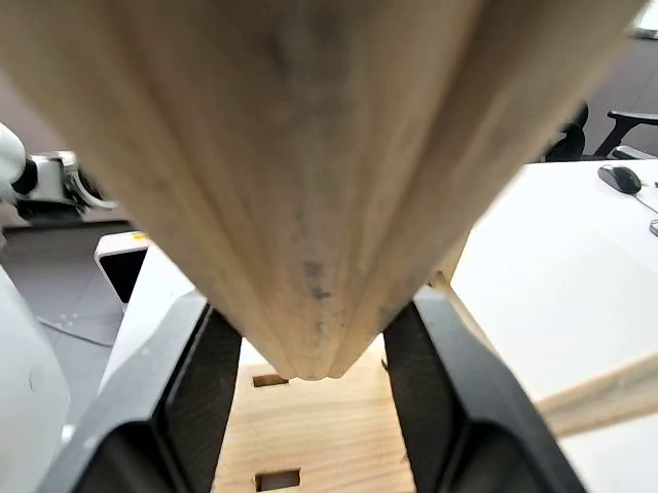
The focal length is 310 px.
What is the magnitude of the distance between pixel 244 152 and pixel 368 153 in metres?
0.016

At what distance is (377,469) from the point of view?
246 mm

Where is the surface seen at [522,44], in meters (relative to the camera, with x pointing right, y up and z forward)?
(0.022, 0.024, 0.034)

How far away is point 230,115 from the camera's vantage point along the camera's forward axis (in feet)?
0.121

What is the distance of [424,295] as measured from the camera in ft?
0.248

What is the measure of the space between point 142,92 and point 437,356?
6.2 centimetres

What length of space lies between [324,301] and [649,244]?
0.688 meters

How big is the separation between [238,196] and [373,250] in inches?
0.98

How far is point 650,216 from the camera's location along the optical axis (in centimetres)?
56.7

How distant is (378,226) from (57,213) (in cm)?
44.8

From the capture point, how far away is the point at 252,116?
0.121 ft

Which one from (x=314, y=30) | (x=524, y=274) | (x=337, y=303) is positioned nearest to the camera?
(x=314, y=30)

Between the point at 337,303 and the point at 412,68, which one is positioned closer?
the point at 412,68

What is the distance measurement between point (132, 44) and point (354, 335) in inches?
2.83

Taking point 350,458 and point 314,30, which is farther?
point 350,458

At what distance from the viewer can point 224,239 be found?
5.3 centimetres

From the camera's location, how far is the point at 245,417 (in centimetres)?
27.3

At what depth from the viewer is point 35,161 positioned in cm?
34.3

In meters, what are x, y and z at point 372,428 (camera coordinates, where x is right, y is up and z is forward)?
(0.043, -0.141, 0.268)

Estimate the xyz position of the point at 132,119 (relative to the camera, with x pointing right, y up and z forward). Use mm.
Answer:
(-22, 17, 36)

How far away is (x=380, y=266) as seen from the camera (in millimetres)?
60

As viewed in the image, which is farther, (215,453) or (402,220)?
(215,453)

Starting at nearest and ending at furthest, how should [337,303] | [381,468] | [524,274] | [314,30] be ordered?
[314,30] < [337,303] < [381,468] < [524,274]
